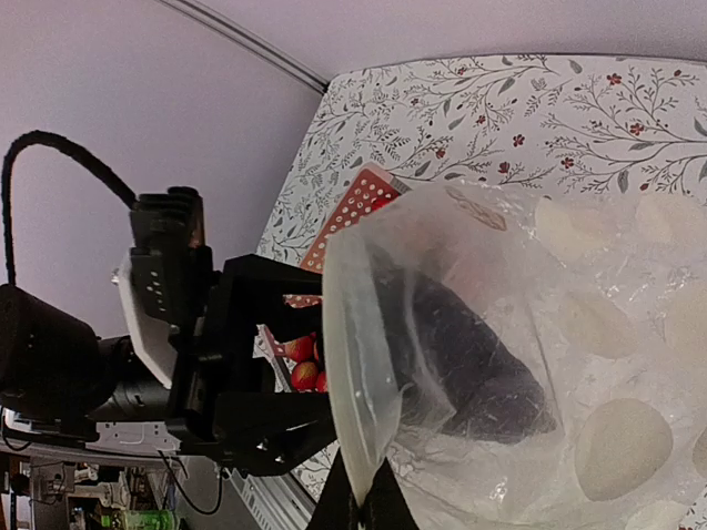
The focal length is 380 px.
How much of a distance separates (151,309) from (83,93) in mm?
675

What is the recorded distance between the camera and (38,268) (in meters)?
0.563

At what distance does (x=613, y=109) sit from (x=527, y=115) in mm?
110

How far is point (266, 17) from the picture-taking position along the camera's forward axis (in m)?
0.608

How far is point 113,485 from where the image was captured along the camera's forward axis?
112.1 cm

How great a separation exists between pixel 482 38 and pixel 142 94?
2.026 feet

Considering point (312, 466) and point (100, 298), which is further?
point (100, 298)

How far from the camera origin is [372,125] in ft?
2.049

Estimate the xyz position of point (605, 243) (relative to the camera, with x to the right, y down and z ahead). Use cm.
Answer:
(18.9, -1.6, 24.1)

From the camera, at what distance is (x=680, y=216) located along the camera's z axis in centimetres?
24.1

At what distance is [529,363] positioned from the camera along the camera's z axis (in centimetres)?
24.6

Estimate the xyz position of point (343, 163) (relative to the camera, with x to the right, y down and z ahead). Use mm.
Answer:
(-18, -179, 652)

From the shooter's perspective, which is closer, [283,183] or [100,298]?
[100,298]

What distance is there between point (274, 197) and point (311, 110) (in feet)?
0.742

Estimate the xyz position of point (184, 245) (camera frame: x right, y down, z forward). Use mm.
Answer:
(-62, -7, 130)

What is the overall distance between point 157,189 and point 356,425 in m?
0.740

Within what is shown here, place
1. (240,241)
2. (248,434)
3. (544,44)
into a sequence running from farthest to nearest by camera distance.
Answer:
1. (240,241)
2. (544,44)
3. (248,434)

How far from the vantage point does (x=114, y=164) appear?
2.025ft

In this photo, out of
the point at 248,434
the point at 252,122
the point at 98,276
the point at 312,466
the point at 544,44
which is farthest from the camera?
the point at 252,122

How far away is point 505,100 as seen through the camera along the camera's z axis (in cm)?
43.7

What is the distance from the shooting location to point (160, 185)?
2.239 ft

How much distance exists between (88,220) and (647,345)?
845 millimetres

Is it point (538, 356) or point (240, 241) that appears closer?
point (538, 356)
